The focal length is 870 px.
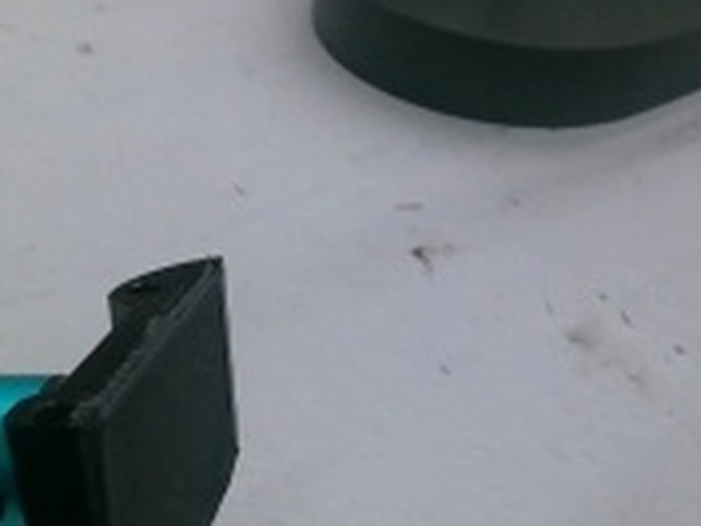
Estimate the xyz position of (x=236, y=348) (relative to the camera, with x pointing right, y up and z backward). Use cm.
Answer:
(-2.7, -2.1, -20.9)

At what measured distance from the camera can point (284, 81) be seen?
12.14 inches

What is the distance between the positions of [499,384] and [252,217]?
0.288 feet

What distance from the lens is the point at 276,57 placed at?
32.1 cm

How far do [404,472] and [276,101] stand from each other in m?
0.156

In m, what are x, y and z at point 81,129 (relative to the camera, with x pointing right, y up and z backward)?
(-0.082, 0.041, -0.278)

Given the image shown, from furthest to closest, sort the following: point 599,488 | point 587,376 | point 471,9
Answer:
point 471,9 → point 587,376 → point 599,488

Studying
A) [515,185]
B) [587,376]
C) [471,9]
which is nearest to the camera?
[587,376]

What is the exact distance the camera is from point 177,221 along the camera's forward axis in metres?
0.245

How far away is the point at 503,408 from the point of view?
19.8 centimetres

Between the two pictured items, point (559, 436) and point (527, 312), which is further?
point (527, 312)

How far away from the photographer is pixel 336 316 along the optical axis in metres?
0.219

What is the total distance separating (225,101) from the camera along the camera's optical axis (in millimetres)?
296

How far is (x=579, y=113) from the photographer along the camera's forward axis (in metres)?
0.293

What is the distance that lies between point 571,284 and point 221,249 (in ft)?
0.313

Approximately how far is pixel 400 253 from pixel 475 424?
0.062 m

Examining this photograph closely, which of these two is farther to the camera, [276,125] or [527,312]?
[276,125]

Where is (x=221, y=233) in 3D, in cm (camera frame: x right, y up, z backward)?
(-3.5, 0.8, -24.1)

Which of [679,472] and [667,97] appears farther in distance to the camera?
[667,97]

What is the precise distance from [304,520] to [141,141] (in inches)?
5.73

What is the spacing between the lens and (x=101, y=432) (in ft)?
0.237

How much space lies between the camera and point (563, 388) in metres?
0.203

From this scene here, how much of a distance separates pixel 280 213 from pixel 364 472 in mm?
92
